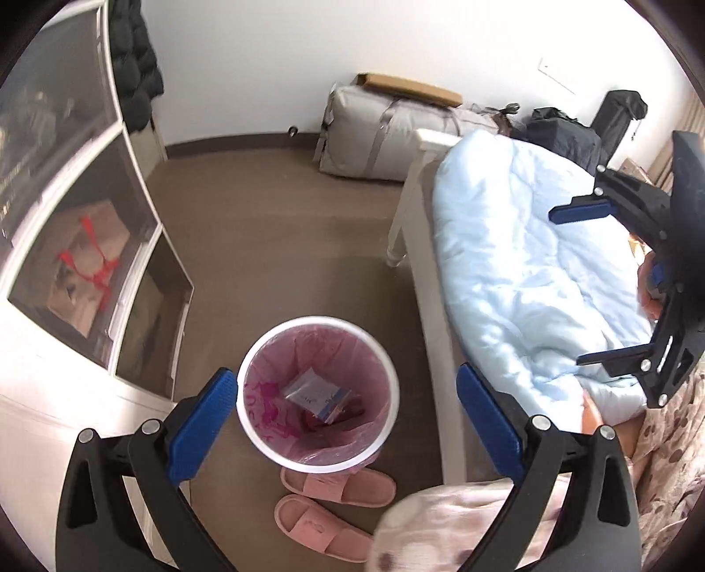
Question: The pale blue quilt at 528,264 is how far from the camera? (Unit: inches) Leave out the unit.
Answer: 12.4

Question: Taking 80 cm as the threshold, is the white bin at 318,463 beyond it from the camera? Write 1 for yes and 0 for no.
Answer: 0

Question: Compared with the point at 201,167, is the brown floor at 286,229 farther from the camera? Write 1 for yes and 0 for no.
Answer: 0

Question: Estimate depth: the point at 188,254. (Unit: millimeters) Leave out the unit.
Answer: 834

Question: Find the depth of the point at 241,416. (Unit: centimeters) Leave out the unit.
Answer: 36.4

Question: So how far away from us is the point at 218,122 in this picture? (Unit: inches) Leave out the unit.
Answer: 41.0

